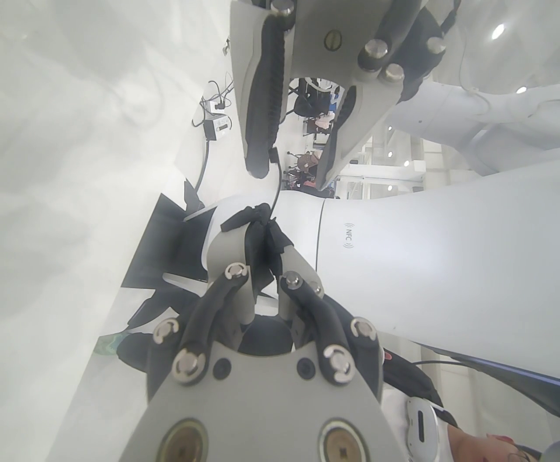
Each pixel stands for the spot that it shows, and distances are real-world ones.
Prompt: Could you work out the distance between the point at <392, 200> and the point at <357, 228>?
Response: 8.4 centimetres

Prompt: Which is the far one, the point at <357, 228> or the point at <333, 309>?
Response: the point at <357, 228>

Prompt: Could you figure out which of the point at <137, 96> and the point at <392, 200> is farther away?
Response: the point at <392, 200>

Prompt: Depth-wise, which is further back, the point at <306, 106> or the point at <324, 234>?
Response: the point at <306, 106>

Prompt: 50 centimetres — is the point at <113, 146> closer than that to the camera? Return a boolean.
Response: true

Prompt: Now find how far the point at <333, 309> is from the point at <306, 106>.
Response: 339.9 centimetres

Prompt: What's the 3D distance the point at <113, 146> to the point at <324, 234>?
Response: 27.1 centimetres

